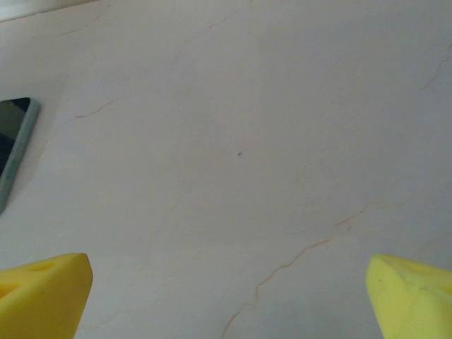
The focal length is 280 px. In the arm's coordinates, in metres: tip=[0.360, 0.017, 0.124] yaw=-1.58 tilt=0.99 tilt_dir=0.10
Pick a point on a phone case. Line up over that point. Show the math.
Phone case: pixel (24, 134)
Going straight down, the gripper lands at: (254, 297)
Gap right in the image: about -0.244 m
Gap up in the image: about 0.163 m
Image right, in the arm's axes = (cos(yaw), sin(yaw)) = (cos(-1.58), sin(-1.58)) = (-0.009, -1.000)
Image up, in the arm's axes = (-sin(yaw), cos(yaw)) = (1.000, -0.009)
Move = gap right * image right + gap up * image up = -0.244 * (-0.009, -1.000) + 0.163 * (1.000, -0.009) = (0.165, 0.243) m
New position = tip + move = (0.360, 0.017) + (0.165, 0.243) = (0.525, 0.260) m
Length of the move = sqrt(0.165^2 + 0.243^2) = 0.294 m
Lined up before the move (within 0.02 m)? 0.294 >= 0.02, so no
